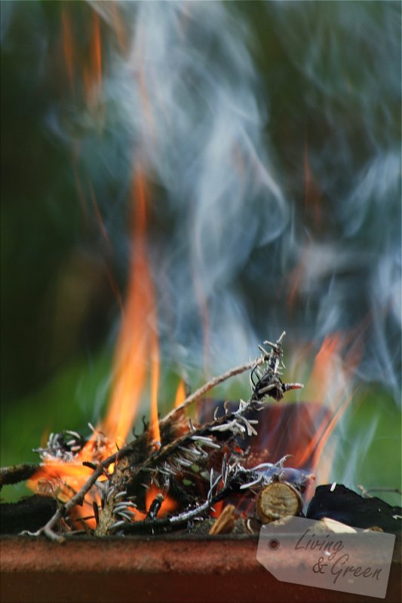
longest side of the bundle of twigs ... 18.2cm
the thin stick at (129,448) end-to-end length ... 17.1cm
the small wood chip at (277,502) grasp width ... 2.6cm
